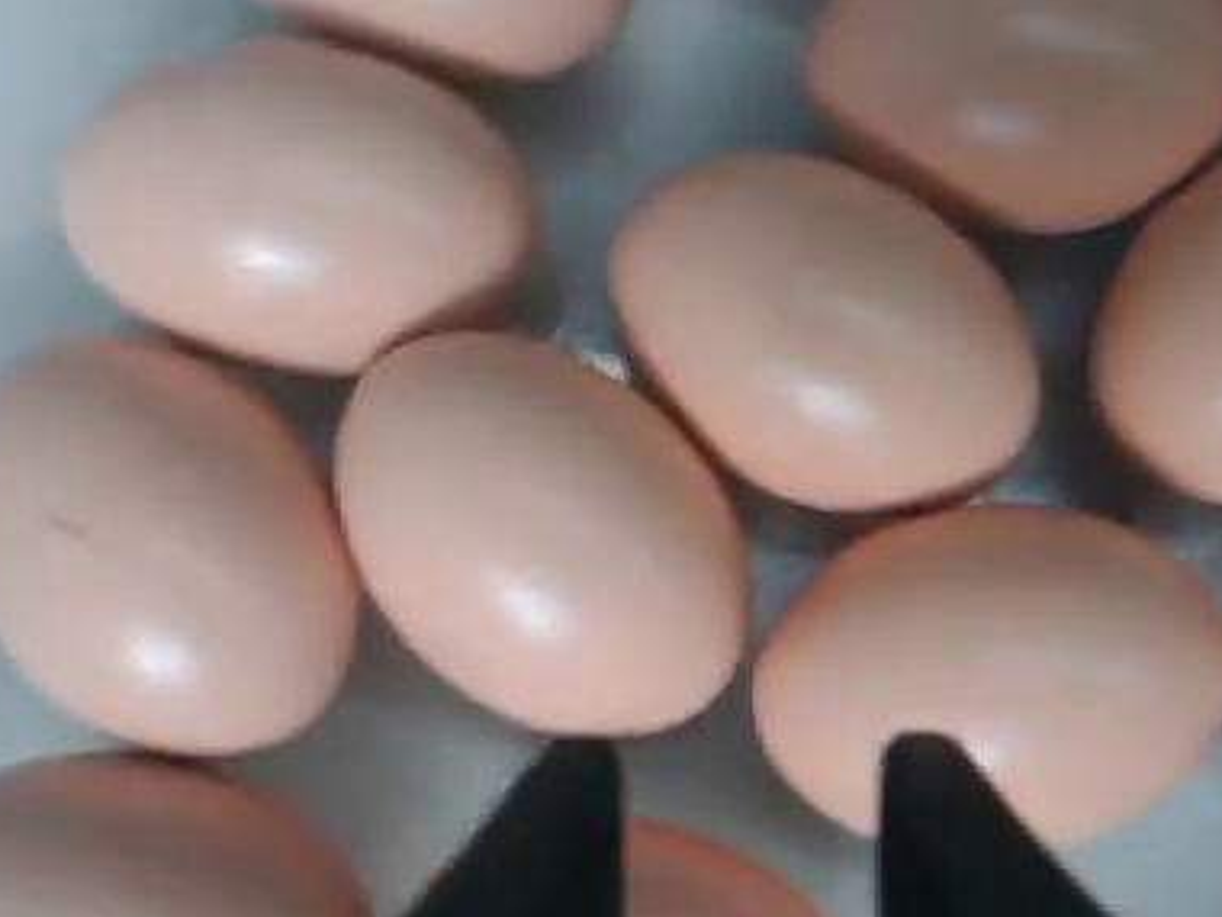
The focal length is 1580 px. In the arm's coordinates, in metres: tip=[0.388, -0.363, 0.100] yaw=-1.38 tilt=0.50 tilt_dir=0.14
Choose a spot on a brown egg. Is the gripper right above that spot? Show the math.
Brown egg: pixel (1033, 59)
Going straight down, the gripper lands at: (720, 771)
Gap right in the image: about 0.036 m
Gap up in the image: about 0.088 m
Image right, in the arm's axes = (cos(yaw), sin(yaw)) = (cos(-1.38), sin(-1.38)) = (0.190, -0.982)
Image up, in the arm's axes = (-sin(yaw), cos(yaw)) = (0.982, 0.190)
Move = gap right * image right + gap up * image up = 0.036 * (0.190, -0.982) + 0.088 * (0.982, 0.190) = (0.093, -0.019) m
Target = tip + move = (0.388, -0.363) + (0.093, -0.019) = (0.481, -0.382) m
Distance to move = sqrt(0.093^2 + (-0.019)^2) = 0.095 m
Lined up (within 0.02 m)? 0.095 >= 0.02, so no
